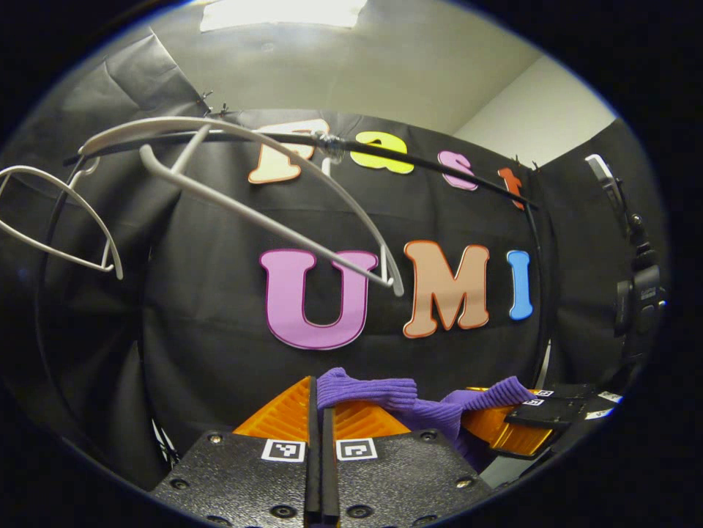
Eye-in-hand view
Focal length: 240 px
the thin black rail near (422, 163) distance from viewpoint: 29 centimeters
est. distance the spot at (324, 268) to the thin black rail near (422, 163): 36 centimeters
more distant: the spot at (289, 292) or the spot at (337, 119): the spot at (337, 119)
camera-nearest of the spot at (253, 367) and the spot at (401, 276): the spot at (253, 367)
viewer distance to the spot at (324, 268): 56 centimeters
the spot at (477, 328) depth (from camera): 59 centimeters
